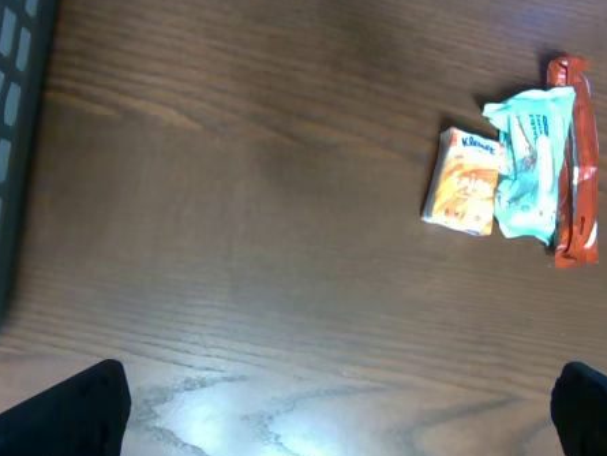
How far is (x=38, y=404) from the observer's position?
0.075 metres

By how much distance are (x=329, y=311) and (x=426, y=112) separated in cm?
18.1

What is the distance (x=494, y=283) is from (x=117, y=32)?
357 mm

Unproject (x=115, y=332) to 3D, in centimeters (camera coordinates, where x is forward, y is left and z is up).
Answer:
(33.6, 13.7, -7.7)

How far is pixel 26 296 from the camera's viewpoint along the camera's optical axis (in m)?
0.335

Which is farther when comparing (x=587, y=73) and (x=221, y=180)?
(x=587, y=73)

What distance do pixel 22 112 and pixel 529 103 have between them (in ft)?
1.212

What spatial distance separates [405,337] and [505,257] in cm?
10.7

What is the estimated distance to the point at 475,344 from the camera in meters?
0.350

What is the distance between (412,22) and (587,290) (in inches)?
10.68

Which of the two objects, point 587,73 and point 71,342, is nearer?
point 71,342

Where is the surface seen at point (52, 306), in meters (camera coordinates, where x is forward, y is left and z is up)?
(0.335, 0.181, -0.057)

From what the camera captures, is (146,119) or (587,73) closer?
(146,119)

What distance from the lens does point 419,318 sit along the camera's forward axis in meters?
0.349

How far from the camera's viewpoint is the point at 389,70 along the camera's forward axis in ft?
1.181

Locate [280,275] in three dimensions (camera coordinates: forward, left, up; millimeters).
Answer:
(345, 17, -36)

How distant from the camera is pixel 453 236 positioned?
35.5 centimetres

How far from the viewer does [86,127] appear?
344mm

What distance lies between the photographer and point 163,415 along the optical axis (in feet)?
1.098

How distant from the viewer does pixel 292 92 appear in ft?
1.162
